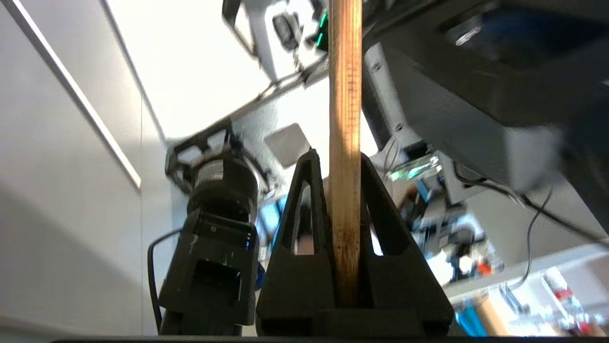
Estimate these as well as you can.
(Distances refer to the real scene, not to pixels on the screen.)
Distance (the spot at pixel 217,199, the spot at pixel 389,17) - 29.9 centimetres
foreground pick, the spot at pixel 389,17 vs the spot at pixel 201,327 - The spot at pixel 201,327
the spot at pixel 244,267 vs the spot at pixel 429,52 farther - The spot at pixel 244,267
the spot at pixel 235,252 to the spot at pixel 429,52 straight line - 27.3 centimetres
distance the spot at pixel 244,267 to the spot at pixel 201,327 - 7.1 centimetres
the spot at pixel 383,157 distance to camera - 44.4 centimetres
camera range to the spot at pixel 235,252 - 33.0 centimetres
